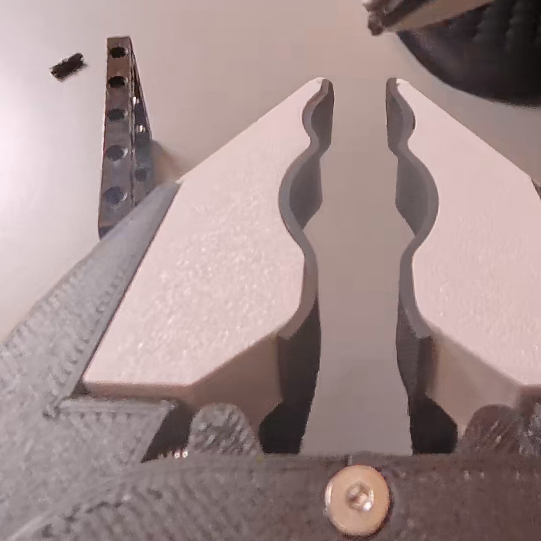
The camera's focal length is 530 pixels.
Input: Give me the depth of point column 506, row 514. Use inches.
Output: The depth is 2.1 inches.
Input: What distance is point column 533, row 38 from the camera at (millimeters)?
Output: Depth: 251 millimeters.
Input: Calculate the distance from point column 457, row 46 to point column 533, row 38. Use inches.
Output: It's about 1.8 inches.
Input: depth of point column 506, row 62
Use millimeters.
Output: 246 millimeters or so.
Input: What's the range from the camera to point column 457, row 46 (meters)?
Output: Approximately 0.251 meters.
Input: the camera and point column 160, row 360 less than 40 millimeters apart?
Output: No.
